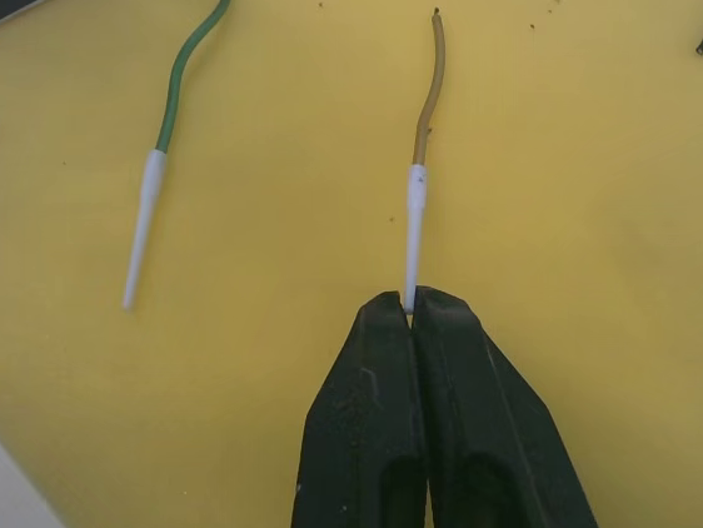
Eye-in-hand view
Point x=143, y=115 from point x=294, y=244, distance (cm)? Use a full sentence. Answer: Point x=143, y=115 and point x=294, y=244 sit about 6cm from each other.
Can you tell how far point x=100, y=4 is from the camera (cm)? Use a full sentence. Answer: In camera coordinates, point x=100, y=4 has a depth of 17cm.
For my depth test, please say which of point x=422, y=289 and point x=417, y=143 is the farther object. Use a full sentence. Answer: Between point x=422, y=289 and point x=417, y=143, the more distant from the lens is point x=417, y=143.
